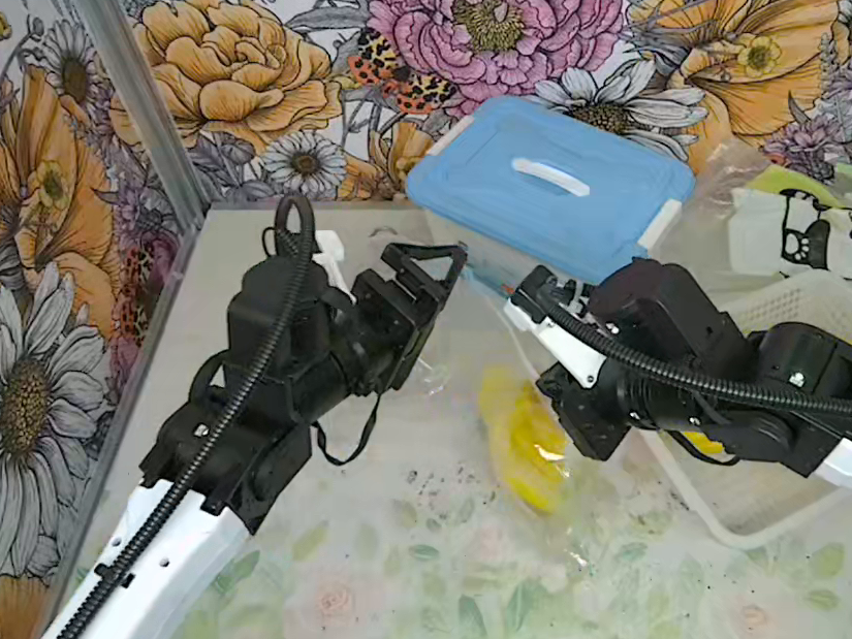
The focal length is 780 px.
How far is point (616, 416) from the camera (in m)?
0.58
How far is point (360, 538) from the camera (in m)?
0.90
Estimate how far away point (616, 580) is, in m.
0.87
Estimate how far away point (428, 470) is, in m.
0.95
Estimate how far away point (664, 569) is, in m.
0.88
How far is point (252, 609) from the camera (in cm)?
85.1
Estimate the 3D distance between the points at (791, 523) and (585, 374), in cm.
36.1
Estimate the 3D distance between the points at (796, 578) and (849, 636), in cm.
7.5
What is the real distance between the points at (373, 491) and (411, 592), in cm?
13.4
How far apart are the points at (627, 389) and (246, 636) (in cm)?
54.7
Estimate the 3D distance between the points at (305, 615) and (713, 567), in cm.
45.0
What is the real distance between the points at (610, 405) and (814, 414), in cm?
16.8
